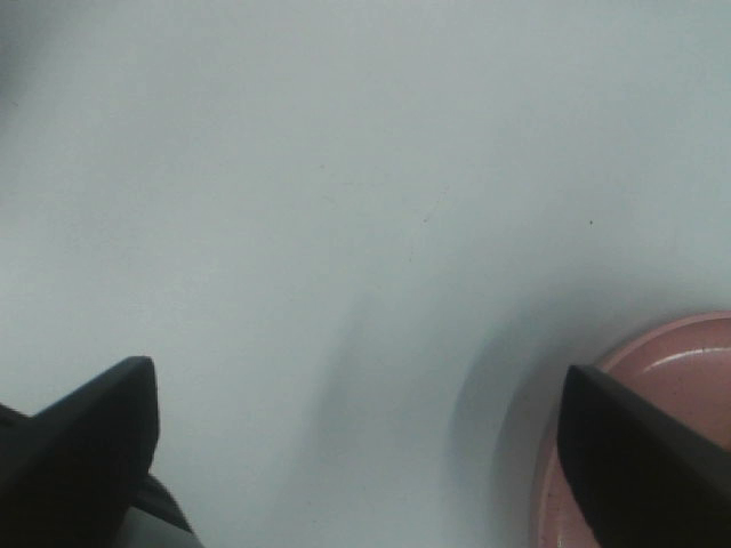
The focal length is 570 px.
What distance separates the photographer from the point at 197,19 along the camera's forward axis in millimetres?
289

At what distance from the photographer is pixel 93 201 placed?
27.2 centimetres

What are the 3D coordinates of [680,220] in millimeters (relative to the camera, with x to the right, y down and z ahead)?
(165, -17, 302)

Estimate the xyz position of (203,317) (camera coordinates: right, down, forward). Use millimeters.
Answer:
(-76, 30, 269)

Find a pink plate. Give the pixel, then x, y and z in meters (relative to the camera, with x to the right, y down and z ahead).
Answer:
[675, 387], at (0.149, 0.065, 0.277)

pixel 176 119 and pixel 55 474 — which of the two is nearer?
pixel 55 474

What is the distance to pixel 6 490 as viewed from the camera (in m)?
0.069

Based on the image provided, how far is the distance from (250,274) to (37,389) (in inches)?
4.17

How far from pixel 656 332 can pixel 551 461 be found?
0.076 m

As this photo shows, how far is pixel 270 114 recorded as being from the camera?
11.26 inches

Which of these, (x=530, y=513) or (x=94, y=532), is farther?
(x=530, y=513)

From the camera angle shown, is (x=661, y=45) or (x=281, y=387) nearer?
(x=281, y=387)

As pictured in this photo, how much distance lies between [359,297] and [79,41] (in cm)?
18.5

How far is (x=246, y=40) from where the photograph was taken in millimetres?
290

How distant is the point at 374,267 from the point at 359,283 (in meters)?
0.011

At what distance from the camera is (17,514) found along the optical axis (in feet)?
0.231

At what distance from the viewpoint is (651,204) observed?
0.302m

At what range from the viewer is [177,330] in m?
0.267
